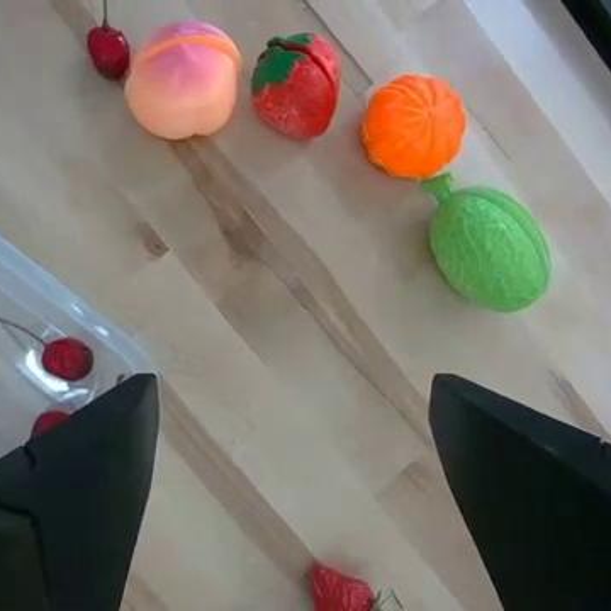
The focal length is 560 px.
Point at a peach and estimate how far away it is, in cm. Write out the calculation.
Pixel: (182, 77)
Edges: (124, 80), (238, 80)
Span in pixels = 238 - 124 = 114 px
True span ≈ 5.2 cm
Depth = focal length * true span / span in pixels = 560 * 5.2 / 114 = 25.5 cm
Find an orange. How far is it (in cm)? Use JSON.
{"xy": [413, 124], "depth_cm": 27.2}
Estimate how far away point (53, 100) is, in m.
0.277
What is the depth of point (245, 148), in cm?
29.3
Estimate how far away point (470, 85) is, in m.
0.315
